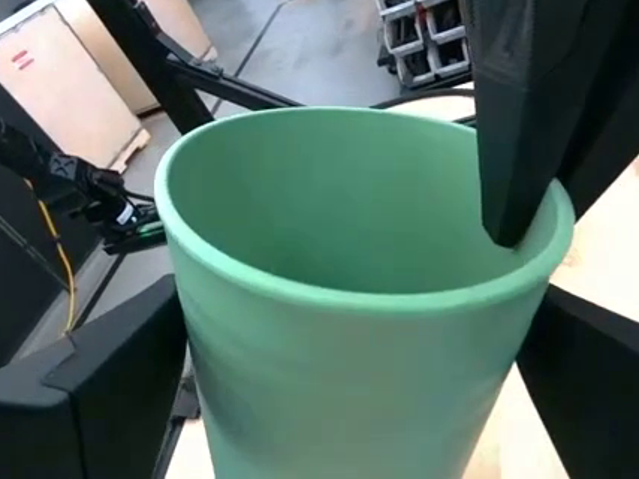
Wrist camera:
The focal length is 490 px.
(1) does the green cup located at (359, 304) fall within 12 cm of gripper tips
True or false?
Solution: true
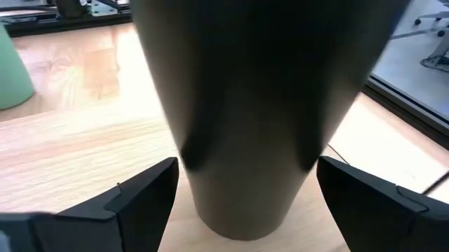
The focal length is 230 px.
(2) does the green cup located at (16, 86) fall within 14 cm of gripper tips
True or false?
Solution: false
